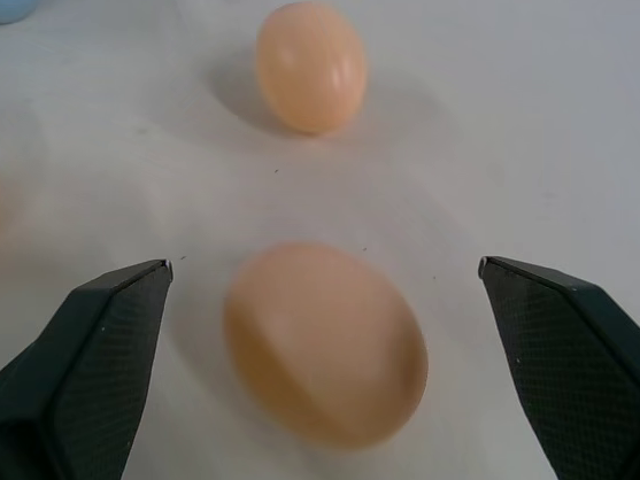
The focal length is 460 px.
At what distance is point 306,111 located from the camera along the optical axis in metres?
0.155

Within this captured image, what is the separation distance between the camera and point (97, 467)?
2.53 inches

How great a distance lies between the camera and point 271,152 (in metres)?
0.169

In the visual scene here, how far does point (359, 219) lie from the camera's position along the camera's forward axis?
0.507ft

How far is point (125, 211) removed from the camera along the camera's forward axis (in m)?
0.144

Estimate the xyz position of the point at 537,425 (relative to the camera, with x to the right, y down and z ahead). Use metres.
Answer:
(0.039, 0.033, 0.081)

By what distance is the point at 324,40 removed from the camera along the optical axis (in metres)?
0.147

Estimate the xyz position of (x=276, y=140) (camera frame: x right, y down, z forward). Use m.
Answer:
(-0.017, -0.038, 0.173)

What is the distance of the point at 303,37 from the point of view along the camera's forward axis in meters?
0.146

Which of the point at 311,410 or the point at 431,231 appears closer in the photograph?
the point at 311,410

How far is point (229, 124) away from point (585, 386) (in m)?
0.145

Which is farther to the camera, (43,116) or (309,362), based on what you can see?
(43,116)

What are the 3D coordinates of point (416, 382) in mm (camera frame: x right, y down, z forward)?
(20, 30, 97)

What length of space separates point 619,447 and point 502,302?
3.6cm

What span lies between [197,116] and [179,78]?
0.075 ft

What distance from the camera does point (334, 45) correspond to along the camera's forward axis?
5.85 inches

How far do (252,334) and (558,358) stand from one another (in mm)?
56

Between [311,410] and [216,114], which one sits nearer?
[311,410]

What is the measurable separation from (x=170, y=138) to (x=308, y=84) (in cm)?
5.6

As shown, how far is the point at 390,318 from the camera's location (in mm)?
99
